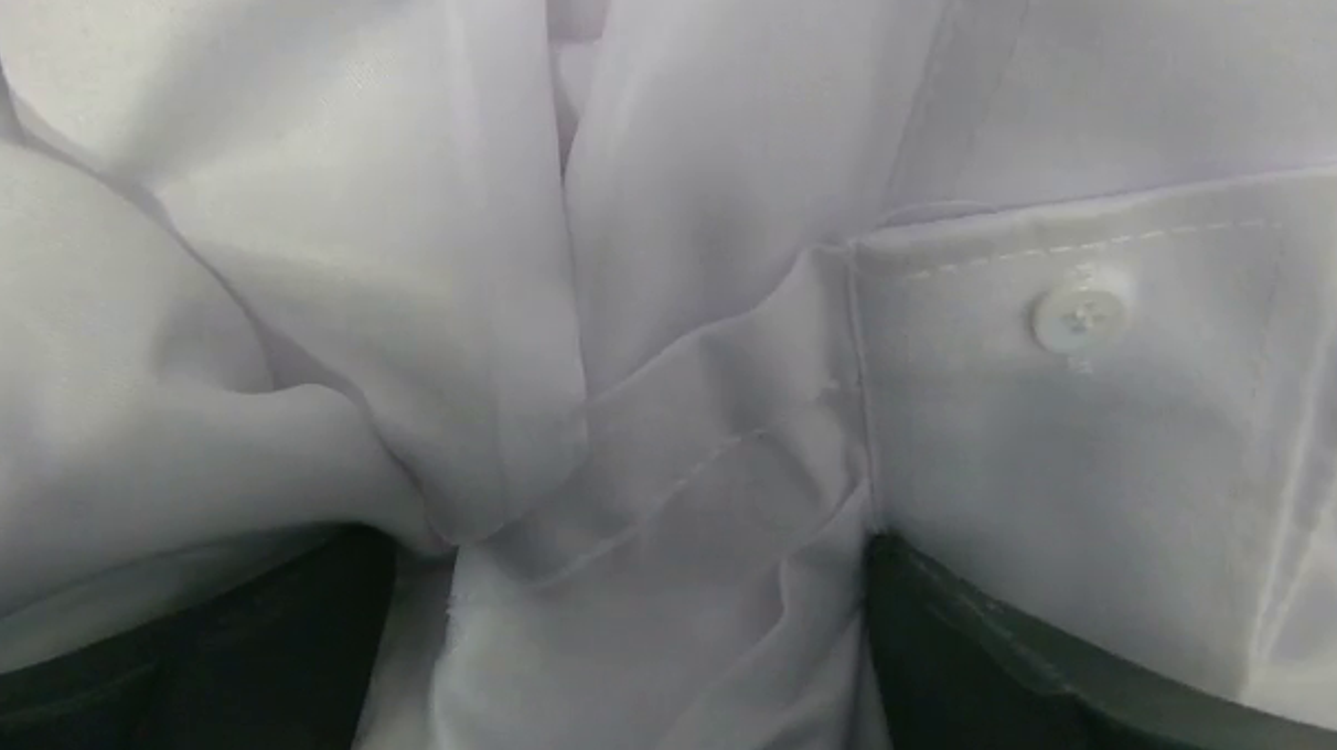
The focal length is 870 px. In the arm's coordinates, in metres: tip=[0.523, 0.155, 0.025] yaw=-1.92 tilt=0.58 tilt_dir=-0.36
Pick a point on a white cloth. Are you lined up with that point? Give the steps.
White cloth: at (612, 252)
Going straight down, the gripper lands at: (626, 549)
Gap right in the image ≈ 0.000 m
Gap up in the image ≈ 0.053 m
Image right, in the arm's axes = (cos(yaw), sin(yaw)) = (cos(-1.92), sin(-1.92)) = (-0.342, -0.940)
Image up, in the arm's axes = (-sin(yaw), cos(yaw)) = (0.940, -0.342)
Move = gap right * image right + gap up * image up = 0.000 * (-0.342, -0.940) + 0.053 * (0.940, -0.342) = (0.050, -0.018) m
Target = tip + move = (0.523, 0.155) + (0.050, -0.018) = (0.573, 0.137) m
Distance to move = sqrt(0.050^2 + (-0.018)^2) = 0.053 m
Lined up (within 0.02 m)? 0.053 >= 0.02, so no
